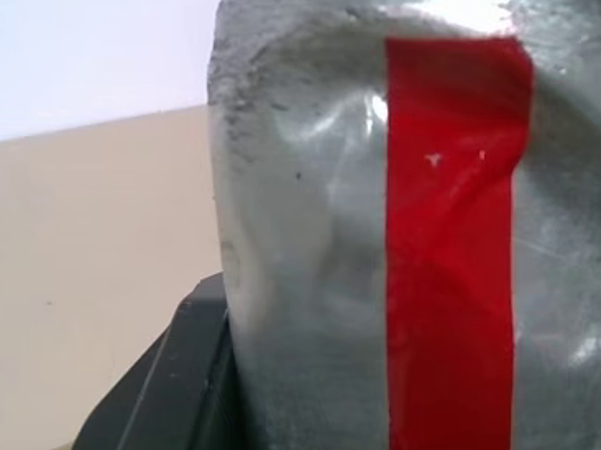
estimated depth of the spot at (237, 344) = 0.069 meters.
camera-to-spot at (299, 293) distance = 0.061 meters.
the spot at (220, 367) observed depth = 0.068 meters.
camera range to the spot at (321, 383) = 0.062 meters.
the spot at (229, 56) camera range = 0.062 meters.
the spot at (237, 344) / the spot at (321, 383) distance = 0.011 meters.
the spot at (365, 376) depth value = 0.060 meters.
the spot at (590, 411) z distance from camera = 0.059 meters.
